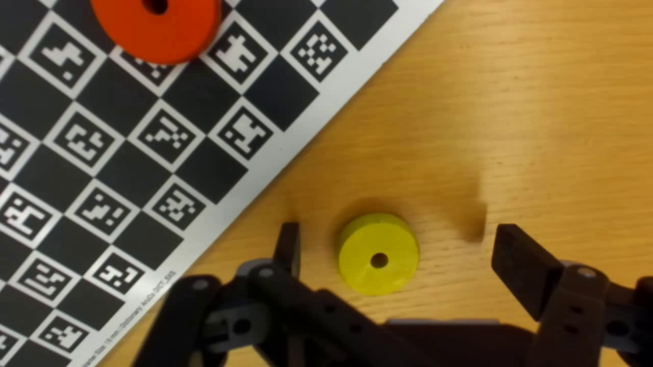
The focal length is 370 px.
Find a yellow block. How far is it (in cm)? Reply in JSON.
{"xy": [375, 279], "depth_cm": 16.2}
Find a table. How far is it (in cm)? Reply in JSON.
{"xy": [551, 92], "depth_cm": 15.1}
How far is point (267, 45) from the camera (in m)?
0.130
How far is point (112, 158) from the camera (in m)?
0.137
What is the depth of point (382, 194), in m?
0.160
